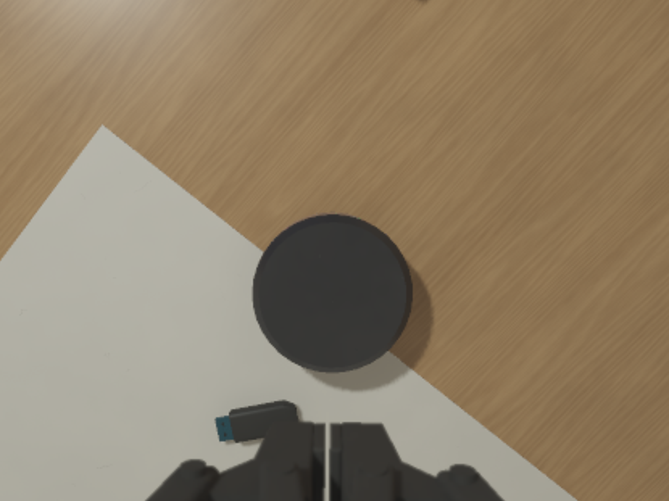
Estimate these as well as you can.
**Depth estimate for point (226,195), please.**
around 348 mm

**Please tell me the depth of the plug near (253,421) as seen from the camera.**
around 351 mm

**What distance is point (84,221) from the camera at?**
around 347 mm

